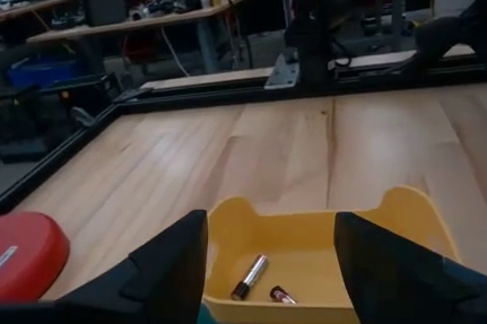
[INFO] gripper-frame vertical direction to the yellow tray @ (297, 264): down
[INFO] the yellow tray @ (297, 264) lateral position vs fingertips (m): right 0.04
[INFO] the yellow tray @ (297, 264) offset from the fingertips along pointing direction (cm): 15
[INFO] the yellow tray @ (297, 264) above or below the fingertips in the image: below
